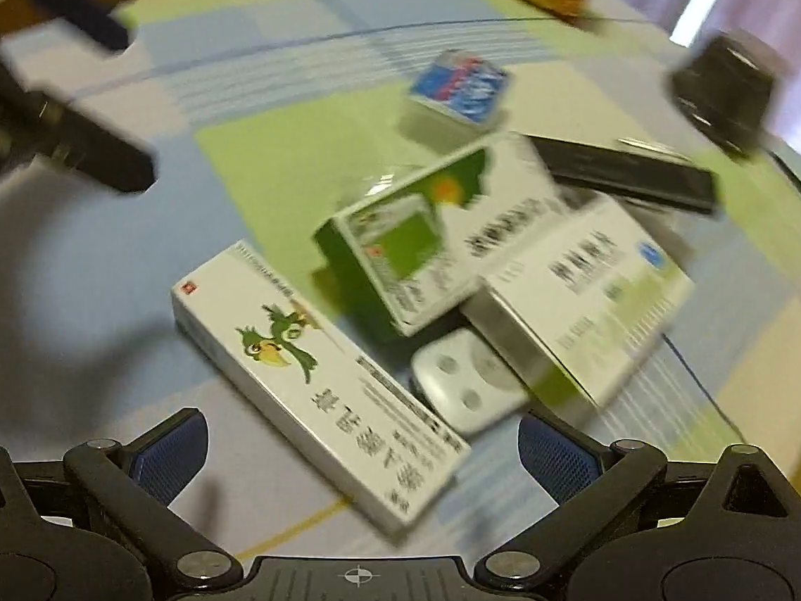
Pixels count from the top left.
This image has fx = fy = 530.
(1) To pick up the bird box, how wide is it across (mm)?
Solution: About 41 mm
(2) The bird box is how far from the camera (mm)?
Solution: About 182 mm
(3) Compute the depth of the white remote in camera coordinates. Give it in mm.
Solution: About 204 mm
